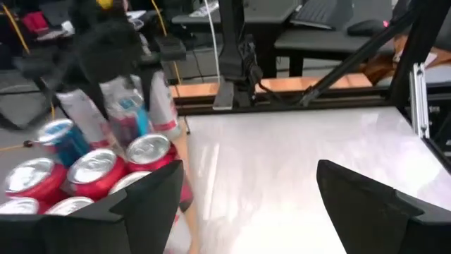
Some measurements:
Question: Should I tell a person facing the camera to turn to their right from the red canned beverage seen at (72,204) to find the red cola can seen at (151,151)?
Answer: no

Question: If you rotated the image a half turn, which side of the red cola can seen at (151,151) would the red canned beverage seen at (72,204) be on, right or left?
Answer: right

